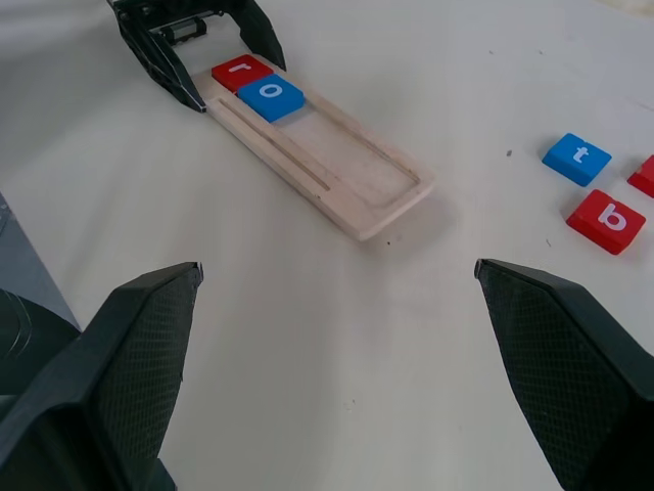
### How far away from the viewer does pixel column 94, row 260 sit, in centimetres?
Pixel column 94, row 260 sits about 22.6 centimetres away.

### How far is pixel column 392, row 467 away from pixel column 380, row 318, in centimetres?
They're about 6.9 centimetres apart.

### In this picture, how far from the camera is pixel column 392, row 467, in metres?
Pixel column 392, row 467 sits about 0.169 metres away.

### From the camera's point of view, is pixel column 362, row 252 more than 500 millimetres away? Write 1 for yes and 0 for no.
0

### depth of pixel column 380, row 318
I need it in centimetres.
The depth is 20.9 centimetres.

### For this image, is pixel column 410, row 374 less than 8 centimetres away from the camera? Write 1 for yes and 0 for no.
0

